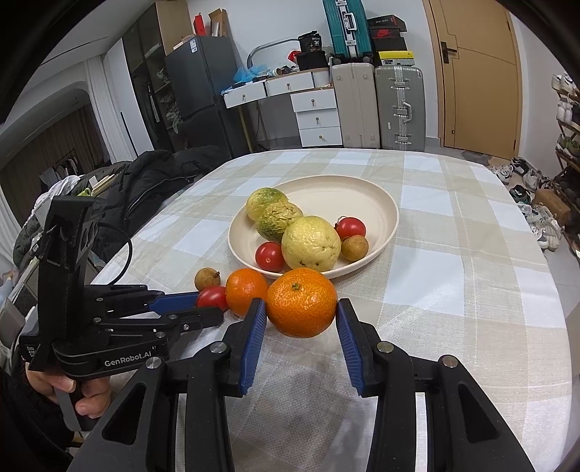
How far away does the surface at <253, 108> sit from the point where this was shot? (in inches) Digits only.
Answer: 72.1
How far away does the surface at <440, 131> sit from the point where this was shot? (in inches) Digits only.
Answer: 58.5
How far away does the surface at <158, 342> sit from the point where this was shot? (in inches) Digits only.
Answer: 4.7
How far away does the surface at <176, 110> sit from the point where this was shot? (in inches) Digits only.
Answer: 69.0
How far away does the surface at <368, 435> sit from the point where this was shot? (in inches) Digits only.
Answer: 4.0
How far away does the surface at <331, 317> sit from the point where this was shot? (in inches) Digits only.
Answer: 4.5
